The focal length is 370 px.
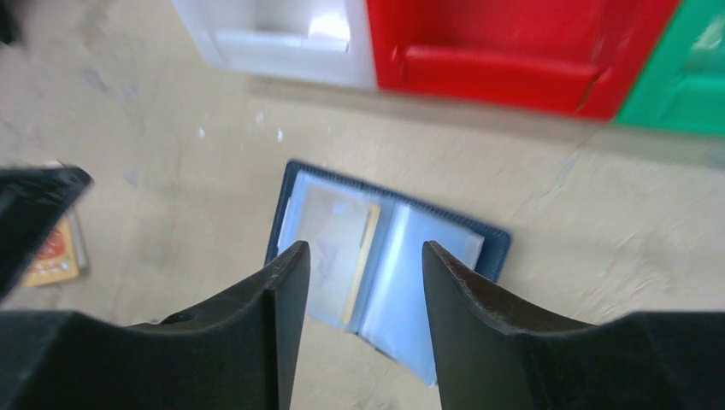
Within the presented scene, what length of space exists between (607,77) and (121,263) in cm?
38.2

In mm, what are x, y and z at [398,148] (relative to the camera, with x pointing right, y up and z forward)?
(19, 41, 241)

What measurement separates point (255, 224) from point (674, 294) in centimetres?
26.7

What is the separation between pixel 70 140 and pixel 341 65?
289 millimetres

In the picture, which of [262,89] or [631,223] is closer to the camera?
[631,223]

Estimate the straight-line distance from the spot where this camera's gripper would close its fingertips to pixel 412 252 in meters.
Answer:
0.081

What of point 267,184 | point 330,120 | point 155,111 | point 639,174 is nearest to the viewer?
point 639,174

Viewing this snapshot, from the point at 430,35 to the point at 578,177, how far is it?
121 mm

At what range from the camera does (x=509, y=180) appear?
0.725ft

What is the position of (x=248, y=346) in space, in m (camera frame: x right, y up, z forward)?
(-0.023, -0.026, 0.071)

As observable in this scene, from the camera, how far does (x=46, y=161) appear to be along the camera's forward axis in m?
0.349

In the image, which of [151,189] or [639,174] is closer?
[639,174]

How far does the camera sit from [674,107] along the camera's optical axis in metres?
0.160

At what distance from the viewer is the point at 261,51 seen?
220 millimetres

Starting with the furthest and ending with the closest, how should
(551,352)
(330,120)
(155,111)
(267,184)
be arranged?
(155,111) → (267,184) → (330,120) → (551,352)

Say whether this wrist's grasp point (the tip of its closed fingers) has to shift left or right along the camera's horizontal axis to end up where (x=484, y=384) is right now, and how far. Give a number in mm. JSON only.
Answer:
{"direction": "right", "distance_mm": 23}

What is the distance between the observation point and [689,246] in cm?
19.5

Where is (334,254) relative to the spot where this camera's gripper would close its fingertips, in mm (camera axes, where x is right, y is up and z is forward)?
(-22, -13, 100)

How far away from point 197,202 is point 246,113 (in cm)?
8.4

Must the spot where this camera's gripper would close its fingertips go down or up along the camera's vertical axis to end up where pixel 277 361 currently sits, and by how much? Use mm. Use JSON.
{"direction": "down", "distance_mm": 22}

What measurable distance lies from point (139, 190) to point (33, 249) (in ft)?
0.489

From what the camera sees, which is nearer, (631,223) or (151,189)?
(631,223)

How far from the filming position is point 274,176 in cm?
27.2

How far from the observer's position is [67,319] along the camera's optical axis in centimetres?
3.4

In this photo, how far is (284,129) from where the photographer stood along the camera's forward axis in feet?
0.872

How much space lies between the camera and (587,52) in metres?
0.200

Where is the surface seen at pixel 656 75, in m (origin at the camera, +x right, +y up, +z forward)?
(0.118, 0.056, 0.151)
